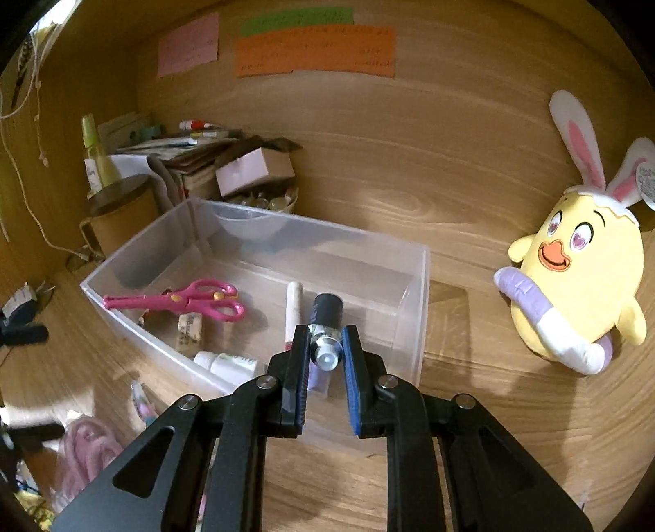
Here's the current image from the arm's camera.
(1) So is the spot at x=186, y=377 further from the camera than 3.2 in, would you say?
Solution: Yep.
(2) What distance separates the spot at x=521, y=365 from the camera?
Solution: Approximately 7.2 in.
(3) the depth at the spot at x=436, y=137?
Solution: Approximately 9.1 in.
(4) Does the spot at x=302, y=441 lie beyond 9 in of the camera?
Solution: Nope.
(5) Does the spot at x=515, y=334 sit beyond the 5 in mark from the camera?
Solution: Yep.
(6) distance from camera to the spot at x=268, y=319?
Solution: Approximately 9.0 in.
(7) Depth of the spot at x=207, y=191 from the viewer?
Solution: Approximately 11.1 in.
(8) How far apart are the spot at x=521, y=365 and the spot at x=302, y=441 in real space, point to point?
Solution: Approximately 8.6 in.
